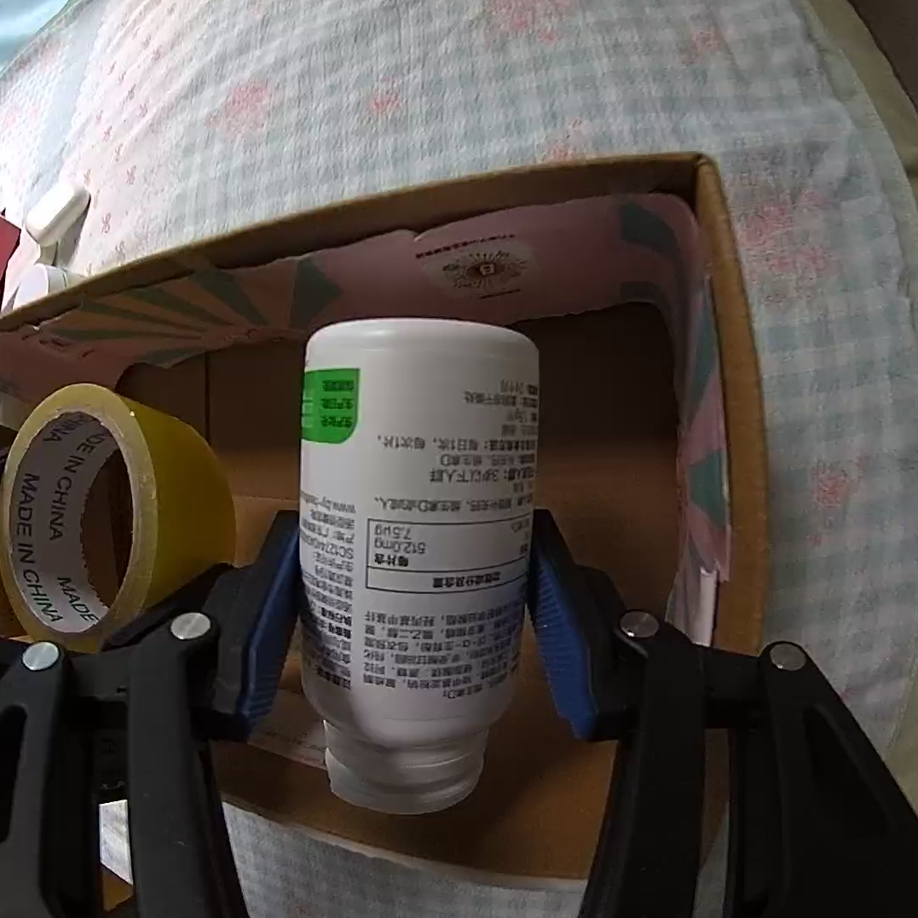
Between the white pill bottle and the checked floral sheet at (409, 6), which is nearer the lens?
Looks like the white pill bottle.
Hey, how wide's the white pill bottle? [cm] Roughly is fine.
Something like 5 centimeters.
